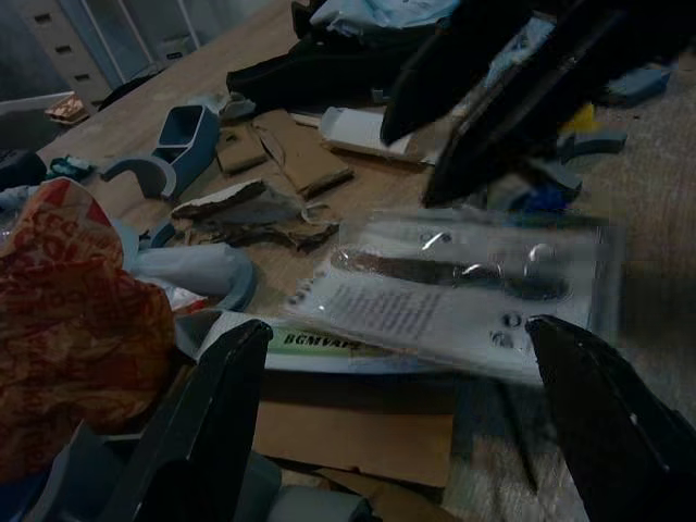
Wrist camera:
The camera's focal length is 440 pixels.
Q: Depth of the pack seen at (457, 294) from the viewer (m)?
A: 0.199 m, roughly.
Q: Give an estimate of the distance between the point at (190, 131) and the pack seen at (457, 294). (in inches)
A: My estimate is 13.0 in.
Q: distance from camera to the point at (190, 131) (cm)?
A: 42.0 cm or so.
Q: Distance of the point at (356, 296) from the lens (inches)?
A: Looks like 8.4 in.
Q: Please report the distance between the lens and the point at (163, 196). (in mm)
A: About 350 mm from the camera.
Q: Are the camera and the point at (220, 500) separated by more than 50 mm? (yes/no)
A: yes
